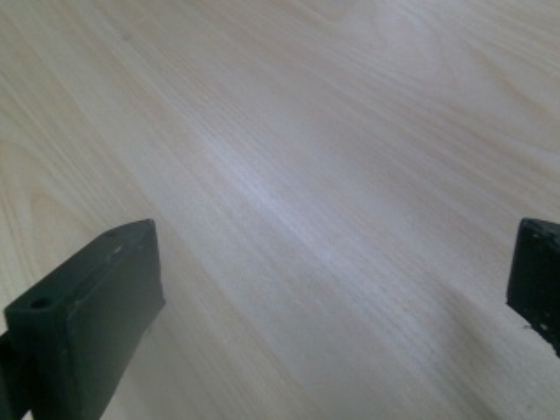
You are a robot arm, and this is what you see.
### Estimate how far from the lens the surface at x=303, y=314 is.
roughly 5.0 in

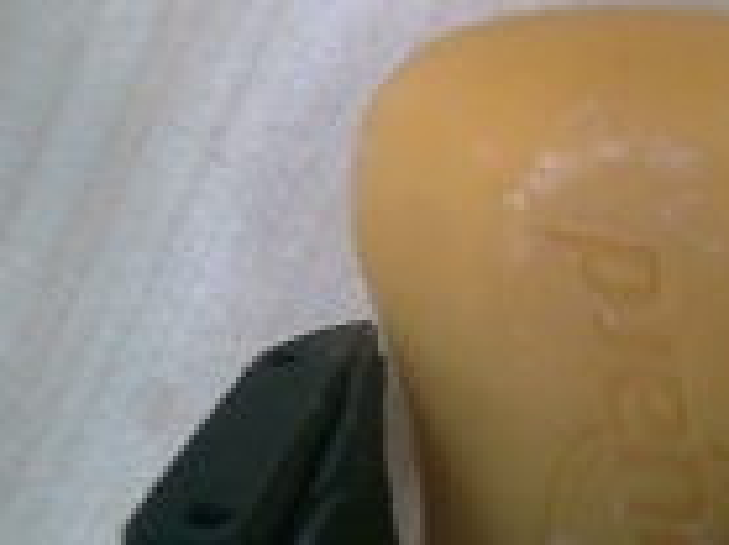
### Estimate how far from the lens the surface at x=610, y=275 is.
roughly 3.0 in

